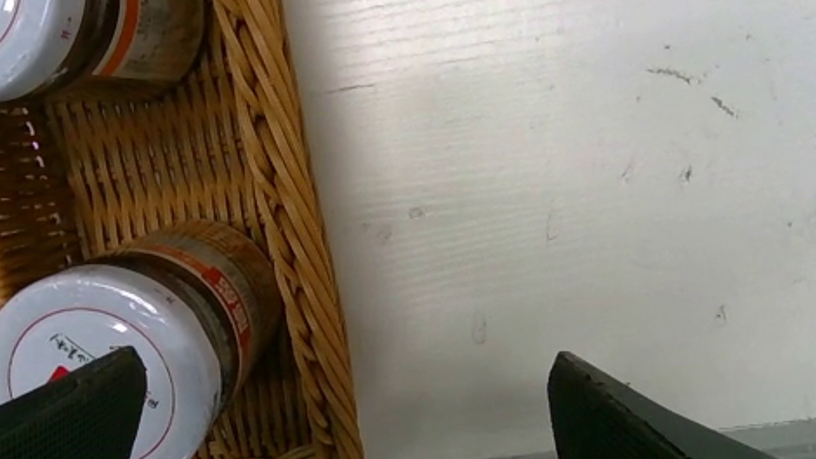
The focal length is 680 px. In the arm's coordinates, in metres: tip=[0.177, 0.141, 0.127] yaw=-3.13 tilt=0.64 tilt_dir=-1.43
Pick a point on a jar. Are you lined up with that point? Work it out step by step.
Jar: at (190, 298)
Where the gripper would land if it went straight down: (388, 259)
Gap right in the picture ≈ -0.045 m
Gap up in the picture ≈ 0.006 m (measured in the arm's xy plane; from this camera angle, the point appears below the landing spot)
Picture right, in the arm's axes = (cos(yaw), sin(yaw)) = (cos(-3.13), sin(-3.13)) = (-1.000, -0.012)
Picture up, in the arm's axes = (-sin(yaw), cos(yaw)) = (0.012, -1.000)
Move = gap right × picture right + gap up × picture up = -0.045 × (-1.000, -0.012) + 0.006 × (0.012, -1.000) = (0.045, -0.005) m
Target = tip + move = (0.177, 0.141) + (0.045, -0.005) = (0.222, 0.136) m
Distance to move = √(0.045² + (-0.005)²) = 0.045 m
Lined up (within 0.02 m)? 0.045 ≥ 0.02, so no
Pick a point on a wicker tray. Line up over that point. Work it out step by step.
Wicker tray: at (58, 181)
Where the gripper would land if it went straight down: (388, 259)
Gap right in the picture ≈ -0.123 m
Gap up in the picture ≈ 0.028 m
Picture right, in the arm's axes = (cos(yaw), sin(yaw)) = (cos(-3.13), sin(-3.13)) = (-1.000, -0.012)
Picture up, in the arm's axes = (-sin(yaw), cos(yaw)) = (0.012, -1.000)
Move = gap right × picture right + gap up × picture up = -0.123 × (-1.000, -0.012) + 0.028 × (0.012, -1.000) = (0.123, -0.027) m
Target = tip + move = (0.177, 0.141) + (0.123, -0.027) = (0.300, 0.114) m
Distance to move = √(0.123² + (-0.027)²) = 0.126 m
Lined up already (within 0.02 m)? 0.126 ≥ 0.02, so no
